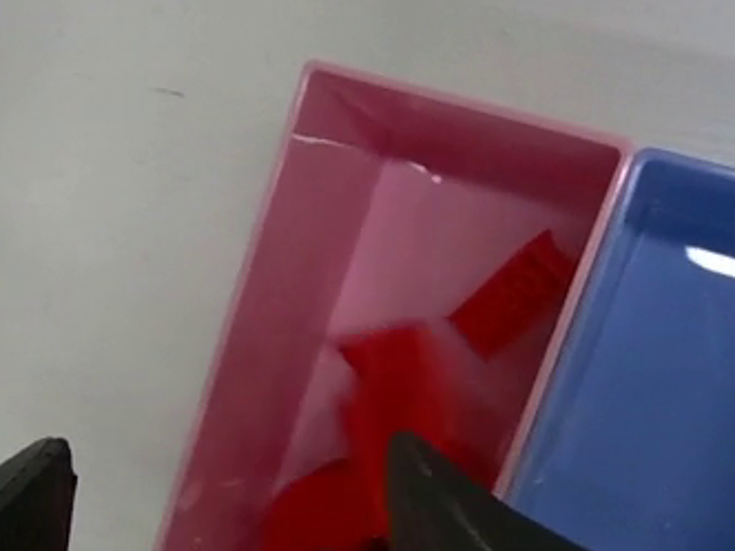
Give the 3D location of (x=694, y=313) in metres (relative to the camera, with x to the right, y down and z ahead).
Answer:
(0.085, 0.010, 0.240)

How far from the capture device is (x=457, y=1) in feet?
0.874

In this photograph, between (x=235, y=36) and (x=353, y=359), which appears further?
(x=235, y=36)

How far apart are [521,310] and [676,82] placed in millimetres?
73

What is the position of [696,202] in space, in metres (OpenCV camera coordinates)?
(0.072, -0.016, 0.205)

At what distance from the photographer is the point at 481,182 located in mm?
255

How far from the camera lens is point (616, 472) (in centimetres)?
24.3

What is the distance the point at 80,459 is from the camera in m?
0.295

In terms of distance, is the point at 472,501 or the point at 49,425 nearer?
the point at 472,501

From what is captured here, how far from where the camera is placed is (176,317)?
0.942 feet

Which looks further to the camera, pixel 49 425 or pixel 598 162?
pixel 49 425

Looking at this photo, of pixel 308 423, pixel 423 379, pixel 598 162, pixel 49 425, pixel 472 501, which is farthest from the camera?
pixel 49 425

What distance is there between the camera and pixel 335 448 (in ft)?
0.871

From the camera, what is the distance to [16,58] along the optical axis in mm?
311

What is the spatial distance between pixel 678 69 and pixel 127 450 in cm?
20.4

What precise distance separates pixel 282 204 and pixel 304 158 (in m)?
0.012

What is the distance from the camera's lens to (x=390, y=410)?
225mm

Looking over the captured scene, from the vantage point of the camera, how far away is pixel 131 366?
0.955 ft

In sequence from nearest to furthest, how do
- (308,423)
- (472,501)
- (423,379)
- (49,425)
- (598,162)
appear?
(472,501)
(598,162)
(423,379)
(308,423)
(49,425)

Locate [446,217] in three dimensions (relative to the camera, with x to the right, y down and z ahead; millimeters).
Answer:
(22, -16, 259)

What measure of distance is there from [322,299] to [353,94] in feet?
0.217

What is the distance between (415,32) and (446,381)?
0.104 meters

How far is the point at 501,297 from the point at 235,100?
0.109 meters
